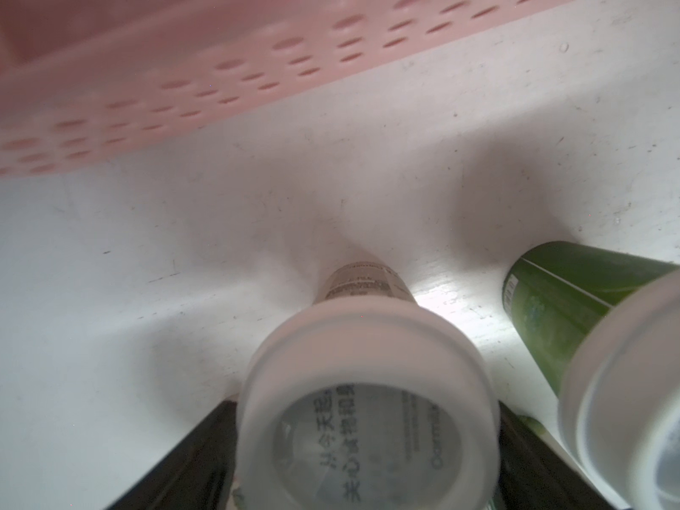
Give a pixel on the table, and its distance along the optical axis in inches.
(91, 287), 6.1 inches
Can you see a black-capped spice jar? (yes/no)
No.
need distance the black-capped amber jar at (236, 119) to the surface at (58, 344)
Not found.
How much is the distance from the surface at (186, 244) to the basket at (179, 88)?
3.2 inches.
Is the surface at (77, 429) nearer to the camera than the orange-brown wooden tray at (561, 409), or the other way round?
No orange-brown wooden tray visible.
